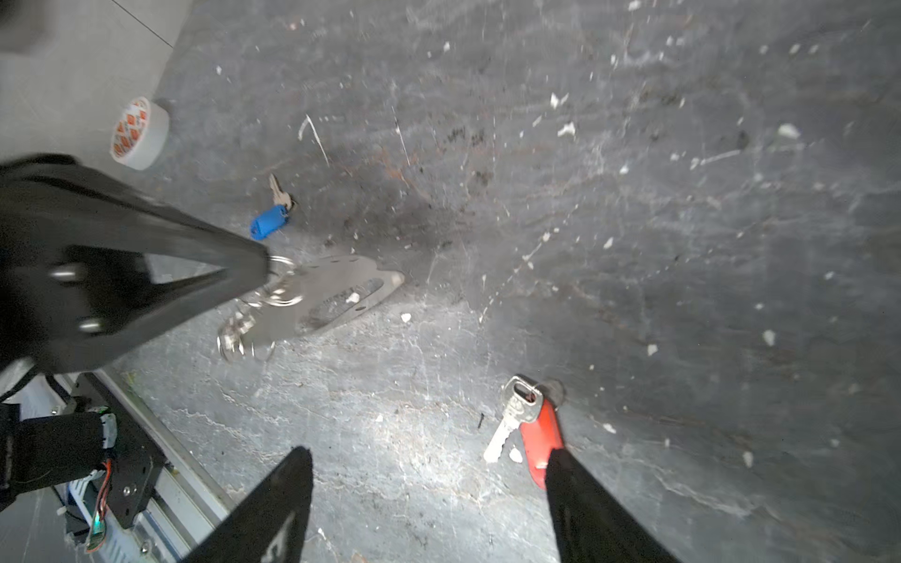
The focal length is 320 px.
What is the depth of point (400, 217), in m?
0.259
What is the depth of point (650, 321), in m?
0.180
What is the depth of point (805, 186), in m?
0.164
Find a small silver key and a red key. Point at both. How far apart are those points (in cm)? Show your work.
Small silver key: pixel (523, 397), depth: about 19.7 cm
Red key: pixel (542, 438), depth: about 18.5 cm
Gap in the image plane: about 2.0 cm
Depth gap = 19.7 - 18.5 = 1.2 cm
Distance = sqrt(gap in the image plane^2 + depth gap^2) = sqrt(2.0^2 + 1.2^2) = 2.3 cm
